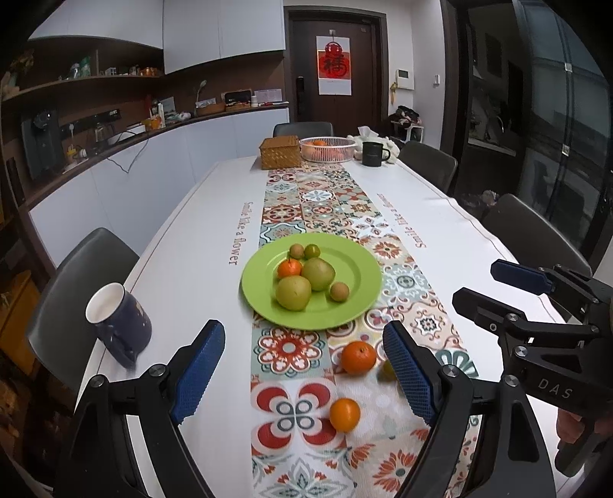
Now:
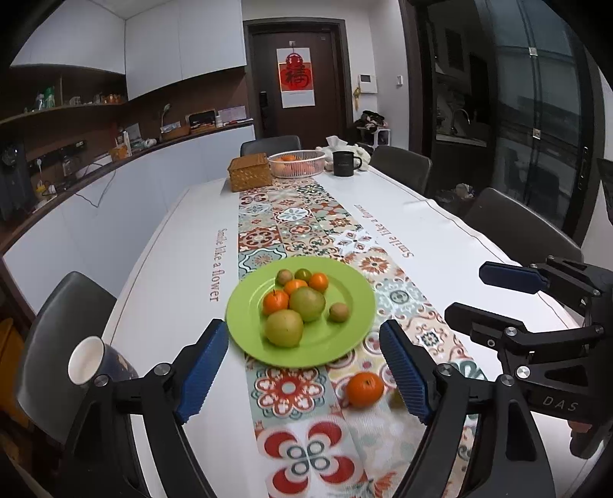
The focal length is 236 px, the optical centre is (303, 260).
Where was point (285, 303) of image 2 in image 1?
[297, 270]
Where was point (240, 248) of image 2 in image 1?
[263, 220]
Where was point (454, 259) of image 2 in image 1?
[465, 256]
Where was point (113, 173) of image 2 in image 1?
[145, 142]
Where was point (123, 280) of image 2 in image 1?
[148, 240]
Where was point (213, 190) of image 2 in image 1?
[243, 166]
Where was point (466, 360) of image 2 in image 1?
[460, 350]
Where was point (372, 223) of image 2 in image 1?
[391, 212]
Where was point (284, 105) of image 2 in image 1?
[321, 92]
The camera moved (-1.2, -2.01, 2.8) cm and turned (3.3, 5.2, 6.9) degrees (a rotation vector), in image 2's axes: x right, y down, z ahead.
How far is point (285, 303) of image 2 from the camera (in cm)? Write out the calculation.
In image 1: (297, 270)
Lens distortion: small
With the camera's turn undone = (297, 270) rotated by (-3.3, -5.2, -6.9) degrees = (278, 286)
Disparity in y = 286 - 303 = -17 px
Pixels from centre = 286 - 260 = 26 px
Depth = (focal length · move down - pixels from centre · move ahead) / disparity = (236 · (-2.01) - 26 · 2.8) / (-17) = (-474.36 - 72.8) / (-17) = -547.16 / (-17) = 32.2 cm
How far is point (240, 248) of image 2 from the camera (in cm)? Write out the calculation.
In image 1: (263, 220)
Lens distortion: small
With the camera's turn undone = (263, 220) rotated by (-3.3, -5.2, -6.9) degrees = (237, 240)
Disparity in y = 240 - 248 = -8 px, too small to triangulate
Estimated depth ≈ 52.0 cm
